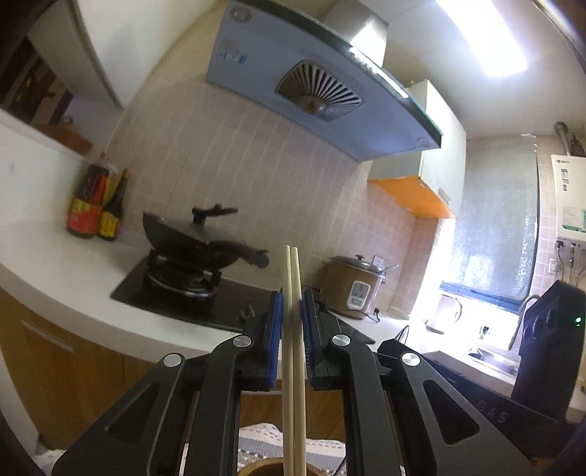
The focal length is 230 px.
What's the camera depth reading for the point at (174, 192)?
A) 172.6 cm
B) 36.2 cm
C) 79.0 cm
C
Quick one: depth of the point at (322, 318)?
A) 4.6 cm
B) 9.4 cm
B
How far are the point at (234, 90) and the point at (322, 318) from each other?
A) 105.0 cm
B) 176.4 cm
A
Tell me the distance from the camera to the point at (301, 137).
A) 99.1 cm
B) 183.6 cm
A
Based on this photo, what's the distance between the point at (229, 167) and the point at (284, 302)?
A) 223.4 cm
B) 86.4 cm
C) 359.2 cm
D) 139.0 cm
B
Please give distance of the point at (163, 245) from the point at (301, 137).
A) 80.0 cm
B) 8.3 cm
C) 37.5 cm
D) 17.6 cm
A
Order the point at (284, 302) and the point at (163, 245) by distance to the camera: which is closest?
A) the point at (284, 302)
B) the point at (163, 245)
A
Work out how far the point at (234, 90) is from the camera's viewpoint.
A) 40.9 cm
B) 81.8 cm
C) 163.5 cm
B
